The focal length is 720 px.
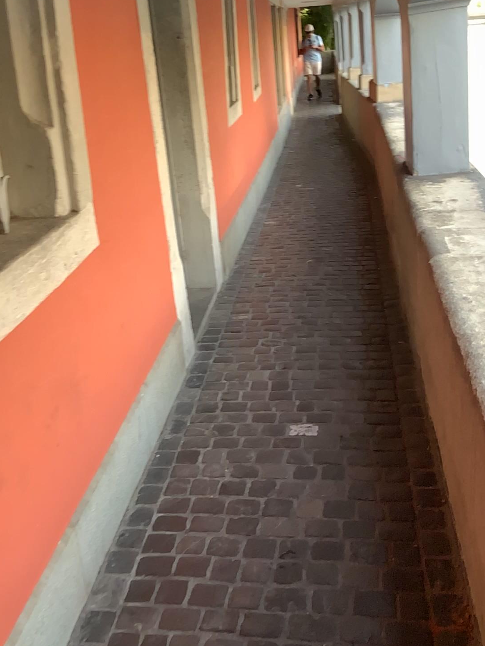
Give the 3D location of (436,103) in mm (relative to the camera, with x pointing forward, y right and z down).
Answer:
(3694, 1010, -1146)

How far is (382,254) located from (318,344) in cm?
84

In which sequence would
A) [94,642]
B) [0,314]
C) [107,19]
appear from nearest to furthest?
[0,314] < [94,642] < [107,19]

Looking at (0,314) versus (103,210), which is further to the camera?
(103,210)

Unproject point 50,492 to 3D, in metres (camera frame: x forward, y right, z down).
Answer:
(1.80, -0.48, 0.42)

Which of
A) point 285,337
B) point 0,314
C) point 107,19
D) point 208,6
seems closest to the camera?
point 0,314

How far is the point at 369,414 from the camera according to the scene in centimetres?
277

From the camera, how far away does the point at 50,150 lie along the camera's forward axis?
1999 mm

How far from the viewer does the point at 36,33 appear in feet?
6.21

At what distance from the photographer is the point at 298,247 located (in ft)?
16.1

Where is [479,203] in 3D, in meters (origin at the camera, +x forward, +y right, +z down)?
(3.10, 1.03, -0.52)

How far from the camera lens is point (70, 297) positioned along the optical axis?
203cm

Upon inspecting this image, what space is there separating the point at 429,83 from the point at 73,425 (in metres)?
2.69

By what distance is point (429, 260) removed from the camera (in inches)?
100

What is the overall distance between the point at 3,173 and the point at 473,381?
4.42 ft

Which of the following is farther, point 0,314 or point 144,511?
point 144,511

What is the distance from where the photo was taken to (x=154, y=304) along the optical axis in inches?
113

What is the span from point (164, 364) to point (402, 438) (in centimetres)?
100

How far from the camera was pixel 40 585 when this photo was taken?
1.70 m

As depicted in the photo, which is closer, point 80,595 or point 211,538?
point 80,595

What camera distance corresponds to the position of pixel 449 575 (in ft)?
6.31

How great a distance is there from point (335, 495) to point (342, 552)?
276 millimetres

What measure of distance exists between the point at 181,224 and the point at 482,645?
2492mm
